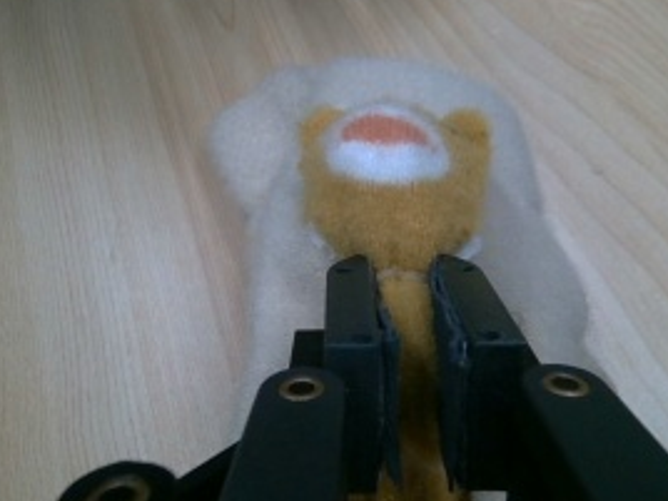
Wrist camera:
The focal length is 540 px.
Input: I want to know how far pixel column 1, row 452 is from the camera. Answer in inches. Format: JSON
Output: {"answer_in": 6.8}
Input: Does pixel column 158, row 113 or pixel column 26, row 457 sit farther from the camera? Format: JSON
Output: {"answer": "pixel column 158, row 113"}
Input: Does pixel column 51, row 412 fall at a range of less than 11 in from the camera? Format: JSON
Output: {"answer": true}
